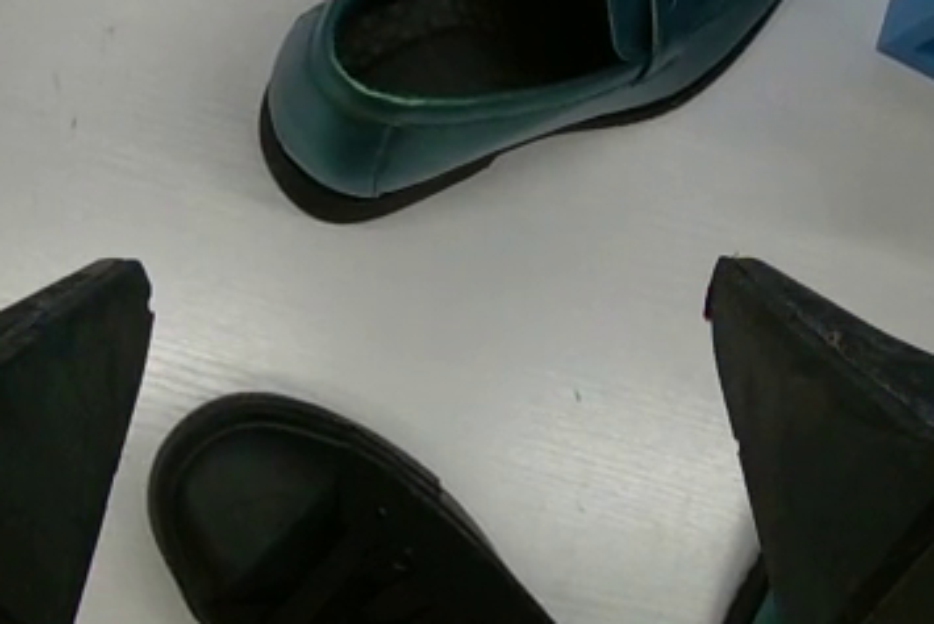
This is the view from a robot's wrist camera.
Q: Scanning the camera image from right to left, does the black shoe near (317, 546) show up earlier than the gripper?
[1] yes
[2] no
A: [2] no
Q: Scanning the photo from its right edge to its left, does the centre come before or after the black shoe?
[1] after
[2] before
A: [2] before
